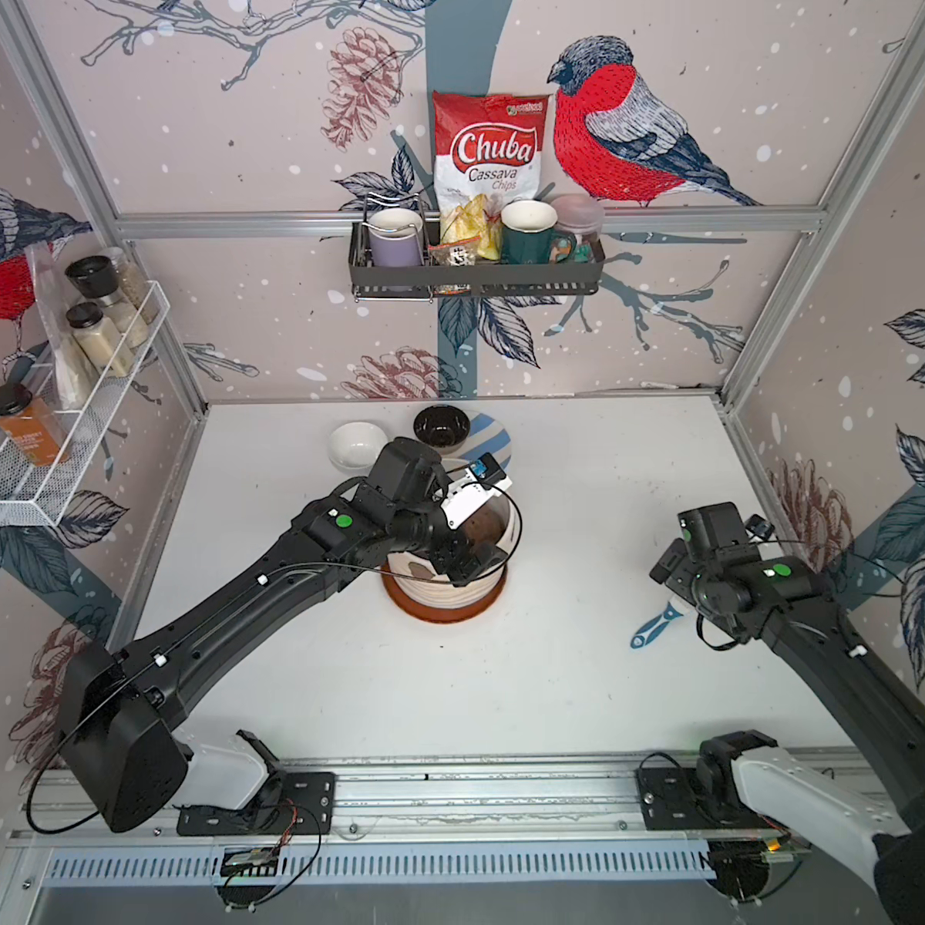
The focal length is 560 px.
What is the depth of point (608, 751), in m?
0.81
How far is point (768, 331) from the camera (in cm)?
111.9
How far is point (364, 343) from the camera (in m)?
1.18
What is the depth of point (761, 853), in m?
0.70
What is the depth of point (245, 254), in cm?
103.7
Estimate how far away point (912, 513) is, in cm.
80.8
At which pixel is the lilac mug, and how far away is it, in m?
(397, 236), 0.814 m
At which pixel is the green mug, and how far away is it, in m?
(526, 233), 0.811 m
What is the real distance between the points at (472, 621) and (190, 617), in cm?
53.2
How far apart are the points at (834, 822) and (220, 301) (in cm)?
116.5
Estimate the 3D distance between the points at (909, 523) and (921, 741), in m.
0.51
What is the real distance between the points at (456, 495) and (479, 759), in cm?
42.1
